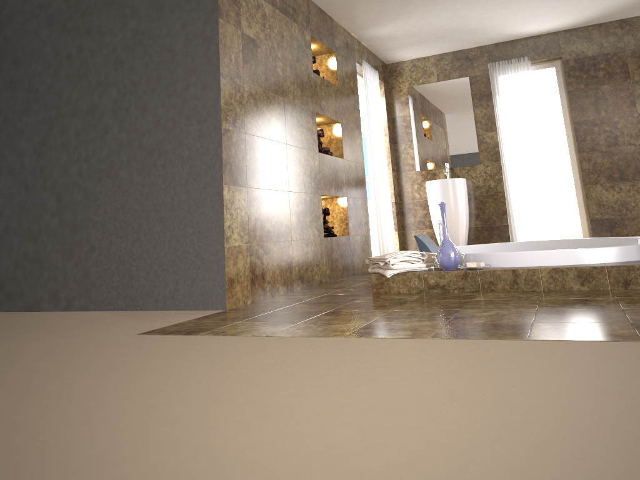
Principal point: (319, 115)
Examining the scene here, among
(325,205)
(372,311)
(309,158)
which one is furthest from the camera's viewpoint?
(325,205)

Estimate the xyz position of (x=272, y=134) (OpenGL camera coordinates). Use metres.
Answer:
(-0.35, -0.14, -3.90)

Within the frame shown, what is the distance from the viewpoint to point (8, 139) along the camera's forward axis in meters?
4.10

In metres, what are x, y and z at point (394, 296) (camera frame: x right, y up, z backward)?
(0.44, -1.07, -3.19)

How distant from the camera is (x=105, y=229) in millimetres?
3558

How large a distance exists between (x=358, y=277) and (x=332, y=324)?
236 cm

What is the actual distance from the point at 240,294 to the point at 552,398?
2310 millimetres

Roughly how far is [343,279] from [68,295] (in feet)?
6.96

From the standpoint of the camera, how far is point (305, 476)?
0.89m

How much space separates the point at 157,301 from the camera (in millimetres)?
3295

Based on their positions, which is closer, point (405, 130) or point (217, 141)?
point (217, 141)

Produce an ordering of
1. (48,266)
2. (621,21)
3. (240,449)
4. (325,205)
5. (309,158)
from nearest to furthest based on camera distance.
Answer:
(240,449) → (48,266) → (309,158) → (325,205) → (621,21)

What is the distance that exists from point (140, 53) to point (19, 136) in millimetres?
1242

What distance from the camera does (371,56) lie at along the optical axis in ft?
21.3

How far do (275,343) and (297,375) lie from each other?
1.69 ft

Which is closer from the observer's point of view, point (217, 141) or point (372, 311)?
point (372, 311)

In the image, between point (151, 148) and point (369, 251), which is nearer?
point (151, 148)

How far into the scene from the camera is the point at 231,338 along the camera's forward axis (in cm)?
220

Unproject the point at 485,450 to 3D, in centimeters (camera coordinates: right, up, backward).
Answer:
(29, -59, -95)

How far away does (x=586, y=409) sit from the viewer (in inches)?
43.9

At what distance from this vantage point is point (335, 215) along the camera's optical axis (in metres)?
5.08

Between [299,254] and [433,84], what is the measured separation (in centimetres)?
346

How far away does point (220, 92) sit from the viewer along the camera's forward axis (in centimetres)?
337
